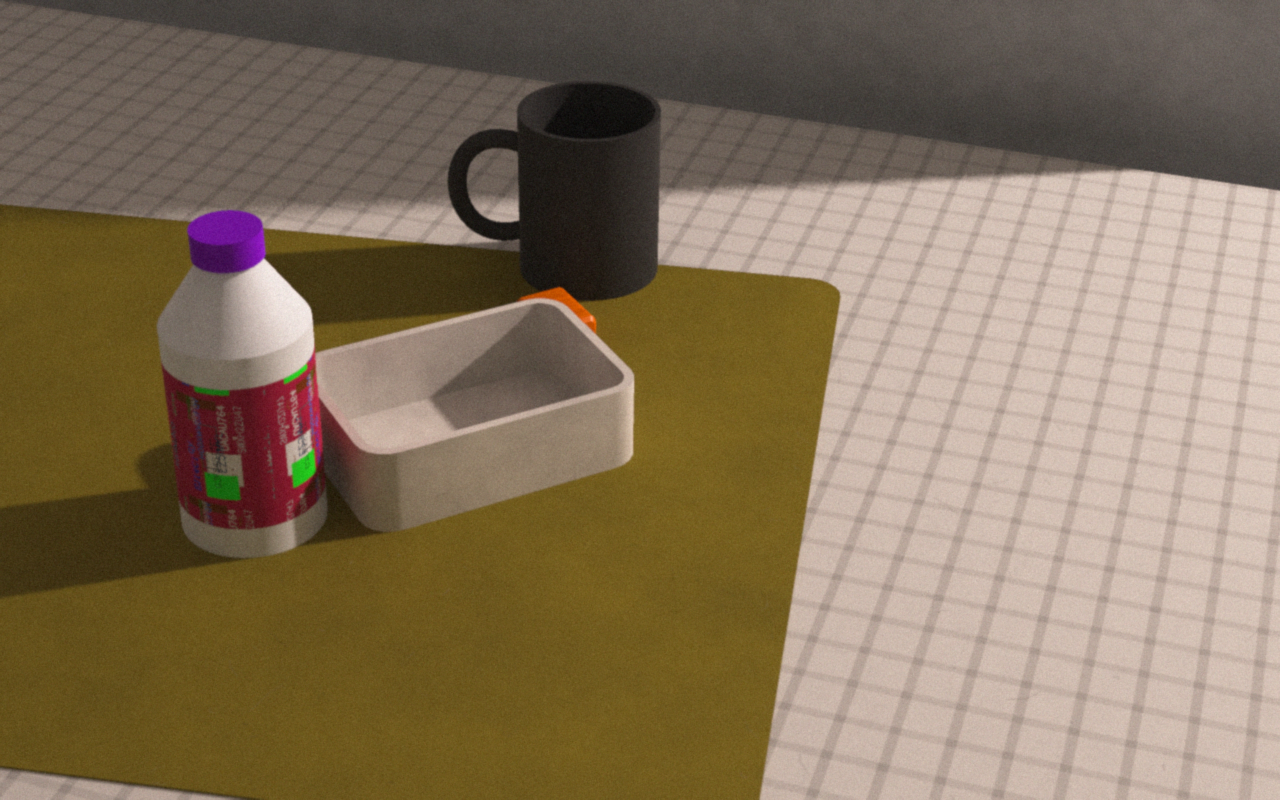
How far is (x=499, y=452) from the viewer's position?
0.914 metres

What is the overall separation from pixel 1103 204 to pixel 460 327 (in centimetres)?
41.1

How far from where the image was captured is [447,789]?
0.772 meters

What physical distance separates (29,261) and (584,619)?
16.71 inches

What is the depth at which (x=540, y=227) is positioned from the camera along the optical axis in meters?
1.068

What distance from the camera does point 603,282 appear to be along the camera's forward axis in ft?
3.529

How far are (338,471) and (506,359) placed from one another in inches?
4.64

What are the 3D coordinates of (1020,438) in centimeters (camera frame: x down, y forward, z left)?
(1.8, 98.0, -17.9)

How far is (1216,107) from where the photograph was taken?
126.3 cm

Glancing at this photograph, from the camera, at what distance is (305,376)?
0.864m

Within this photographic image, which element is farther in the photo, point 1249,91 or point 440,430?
point 1249,91

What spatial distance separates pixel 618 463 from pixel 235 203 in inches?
13.32

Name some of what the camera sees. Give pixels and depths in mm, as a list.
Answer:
- tray (464,393): 997 mm

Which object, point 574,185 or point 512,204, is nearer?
point 574,185

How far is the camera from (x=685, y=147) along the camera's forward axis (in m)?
1.239

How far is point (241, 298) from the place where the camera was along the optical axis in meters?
0.838

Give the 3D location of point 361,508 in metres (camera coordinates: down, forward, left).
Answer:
(0.047, 0.908, 0.122)
